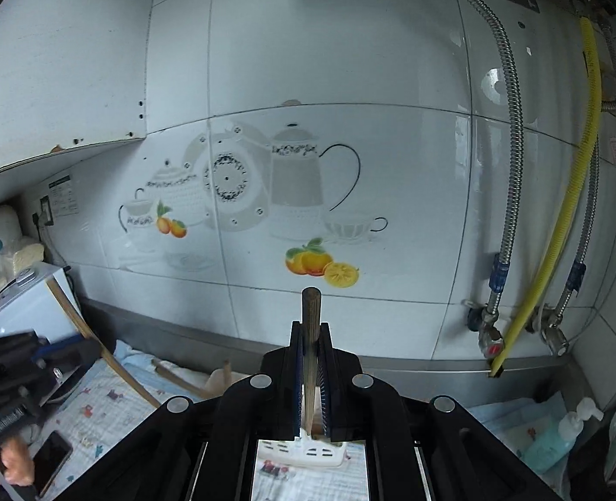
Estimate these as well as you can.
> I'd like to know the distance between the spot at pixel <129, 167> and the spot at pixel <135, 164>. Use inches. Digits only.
0.7
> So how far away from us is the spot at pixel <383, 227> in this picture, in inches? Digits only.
12.4
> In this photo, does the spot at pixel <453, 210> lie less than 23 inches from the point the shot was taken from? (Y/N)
Y.
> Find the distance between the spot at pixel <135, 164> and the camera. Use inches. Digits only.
14.1
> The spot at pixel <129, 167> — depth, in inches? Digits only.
14.3
